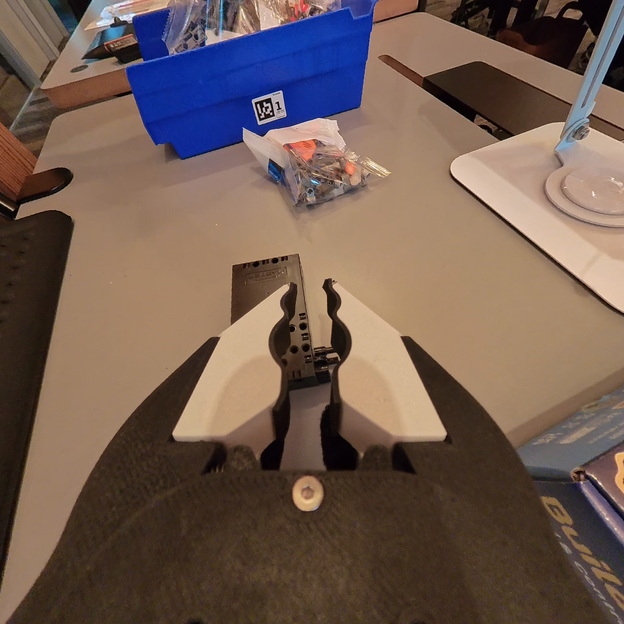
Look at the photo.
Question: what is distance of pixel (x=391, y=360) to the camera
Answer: 8.5 centimetres

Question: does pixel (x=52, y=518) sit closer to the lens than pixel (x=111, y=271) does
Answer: yes

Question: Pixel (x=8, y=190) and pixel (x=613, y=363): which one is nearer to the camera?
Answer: pixel (x=613, y=363)

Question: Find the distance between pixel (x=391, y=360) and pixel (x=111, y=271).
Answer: 30.0 centimetres

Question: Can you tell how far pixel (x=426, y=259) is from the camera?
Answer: 23.2 centimetres

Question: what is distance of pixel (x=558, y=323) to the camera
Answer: 19.0 centimetres

